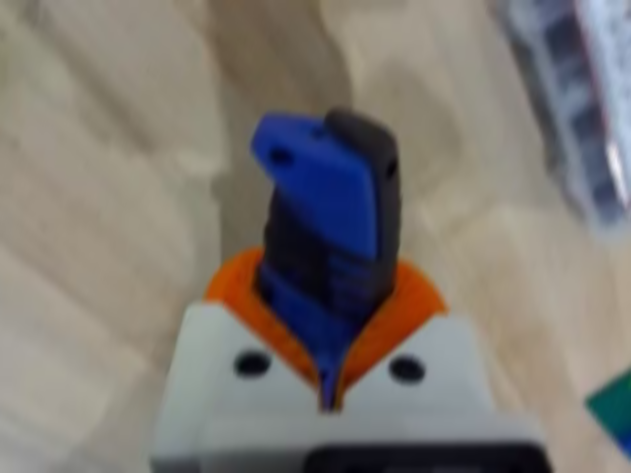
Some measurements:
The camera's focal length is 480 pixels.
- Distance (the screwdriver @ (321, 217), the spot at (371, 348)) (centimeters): 4
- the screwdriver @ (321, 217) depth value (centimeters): 16
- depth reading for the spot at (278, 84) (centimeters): 23
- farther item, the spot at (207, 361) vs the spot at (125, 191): spot at (125, 191)
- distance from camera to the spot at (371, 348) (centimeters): 14
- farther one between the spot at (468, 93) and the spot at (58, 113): spot at (468, 93)
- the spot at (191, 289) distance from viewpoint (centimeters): 29
